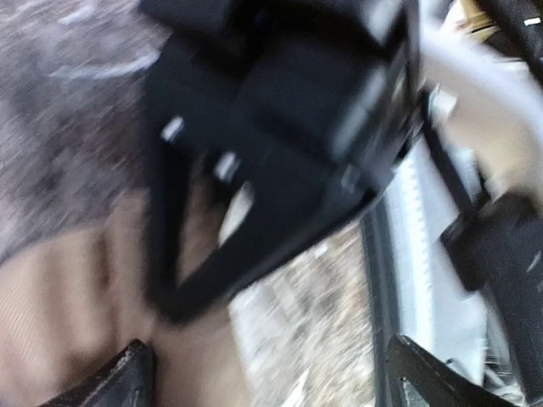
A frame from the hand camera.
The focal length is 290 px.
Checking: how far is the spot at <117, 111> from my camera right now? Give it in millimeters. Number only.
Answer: 107
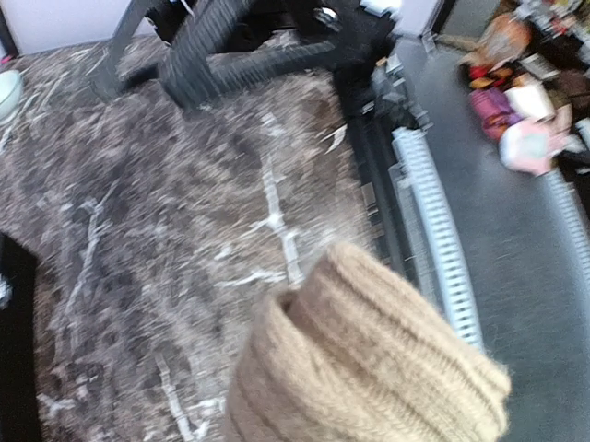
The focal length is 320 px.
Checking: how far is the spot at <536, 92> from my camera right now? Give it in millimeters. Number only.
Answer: 459
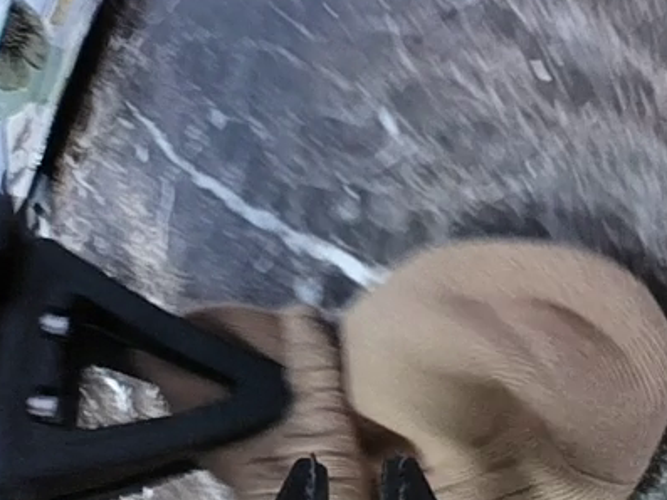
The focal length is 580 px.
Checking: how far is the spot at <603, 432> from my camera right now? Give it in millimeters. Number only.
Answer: 92
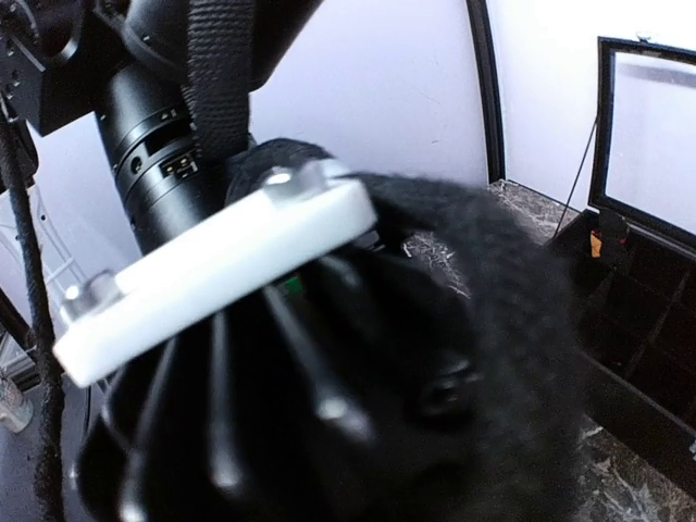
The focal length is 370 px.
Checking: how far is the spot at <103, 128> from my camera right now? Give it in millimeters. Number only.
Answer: 112
